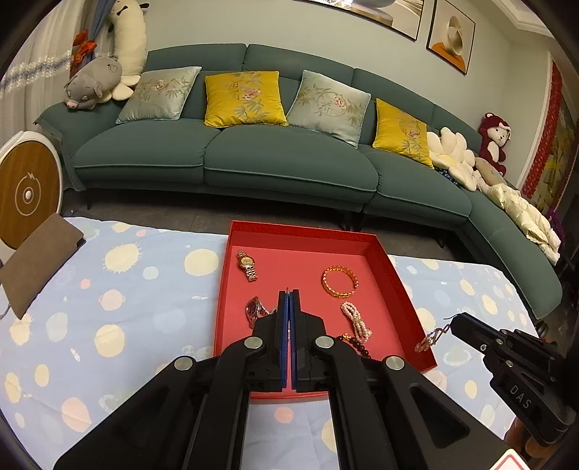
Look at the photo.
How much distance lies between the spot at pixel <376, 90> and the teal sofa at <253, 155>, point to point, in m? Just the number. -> 1.051
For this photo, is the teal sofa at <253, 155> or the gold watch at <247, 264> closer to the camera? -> gold watch
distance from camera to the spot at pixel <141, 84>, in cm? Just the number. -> 82.9
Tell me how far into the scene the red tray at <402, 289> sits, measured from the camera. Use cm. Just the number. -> 28.2
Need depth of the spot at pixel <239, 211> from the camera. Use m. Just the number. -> 1.091
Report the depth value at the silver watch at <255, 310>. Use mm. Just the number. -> 251
